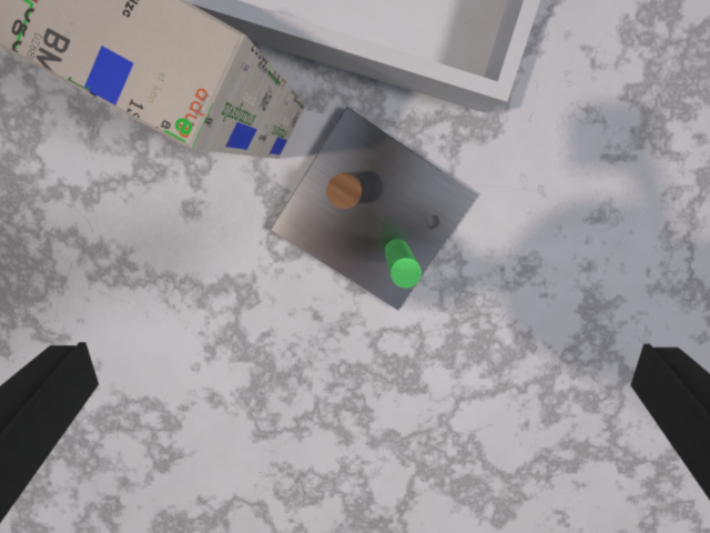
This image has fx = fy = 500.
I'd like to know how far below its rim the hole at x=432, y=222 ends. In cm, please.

0.4 cm

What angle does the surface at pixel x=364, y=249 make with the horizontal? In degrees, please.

0°

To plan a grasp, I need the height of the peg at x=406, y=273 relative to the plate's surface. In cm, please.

5.7 cm

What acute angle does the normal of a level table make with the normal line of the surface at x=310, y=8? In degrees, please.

0°

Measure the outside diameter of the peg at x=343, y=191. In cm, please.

1.6 cm

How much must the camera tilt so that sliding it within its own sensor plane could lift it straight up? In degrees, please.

79°

